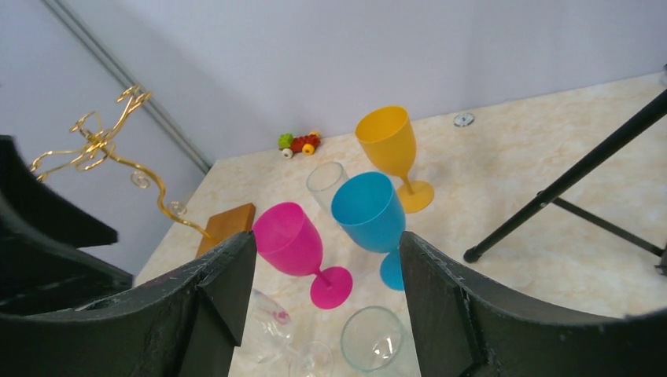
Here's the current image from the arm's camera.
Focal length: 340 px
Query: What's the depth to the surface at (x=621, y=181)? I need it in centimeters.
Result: 45.8 cm
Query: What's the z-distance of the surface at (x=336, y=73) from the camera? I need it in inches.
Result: 28.7 in
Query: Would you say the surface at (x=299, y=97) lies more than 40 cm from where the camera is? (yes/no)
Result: yes
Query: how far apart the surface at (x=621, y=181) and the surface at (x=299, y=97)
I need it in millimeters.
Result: 620 mm
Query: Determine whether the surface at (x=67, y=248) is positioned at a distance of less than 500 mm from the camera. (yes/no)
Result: yes
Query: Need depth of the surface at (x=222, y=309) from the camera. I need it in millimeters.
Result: 104 mm
